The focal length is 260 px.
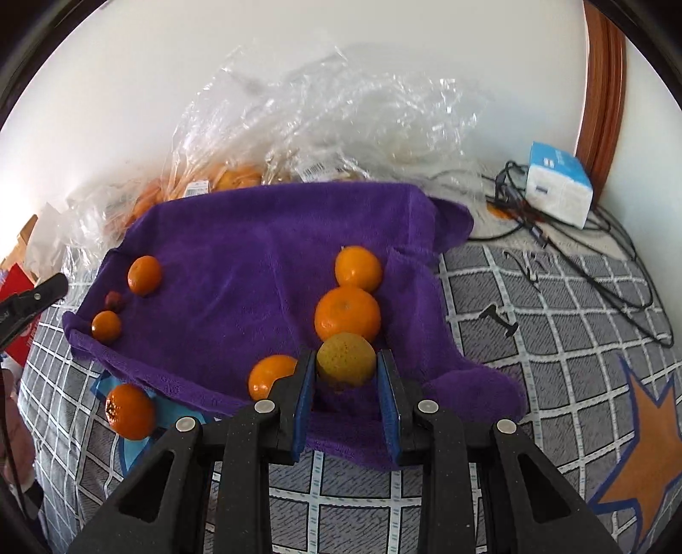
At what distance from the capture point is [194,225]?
265 millimetres

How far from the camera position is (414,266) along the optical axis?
0.516ft

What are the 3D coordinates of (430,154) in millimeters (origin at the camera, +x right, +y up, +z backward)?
(103, 166, -278)

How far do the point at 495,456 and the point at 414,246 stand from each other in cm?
13.5

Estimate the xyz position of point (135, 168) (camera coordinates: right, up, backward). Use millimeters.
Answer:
(-415, 241, -350)

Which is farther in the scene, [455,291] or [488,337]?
[455,291]

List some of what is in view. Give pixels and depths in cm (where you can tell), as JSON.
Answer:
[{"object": "yellow-green citrus", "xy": [346, 357], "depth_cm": 10.8}, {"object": "grey checked bedspread", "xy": [533, 341], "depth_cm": 14.6}, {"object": "stray orange", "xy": [130, 411]}, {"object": "blue-white box", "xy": [559, 188], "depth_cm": 21.0}]

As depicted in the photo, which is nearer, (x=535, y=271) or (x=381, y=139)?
(x=535, y=271)

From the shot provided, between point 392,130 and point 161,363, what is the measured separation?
33.7 cm

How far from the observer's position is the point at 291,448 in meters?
0.062

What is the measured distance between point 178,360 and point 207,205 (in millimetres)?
179

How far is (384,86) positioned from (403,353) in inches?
10.64

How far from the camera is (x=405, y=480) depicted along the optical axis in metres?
0.110

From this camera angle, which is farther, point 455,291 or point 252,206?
point 252,206

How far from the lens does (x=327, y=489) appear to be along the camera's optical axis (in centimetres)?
11.0

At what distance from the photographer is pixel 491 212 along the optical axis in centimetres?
24.8

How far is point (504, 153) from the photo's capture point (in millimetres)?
327

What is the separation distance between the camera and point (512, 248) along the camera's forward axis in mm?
204
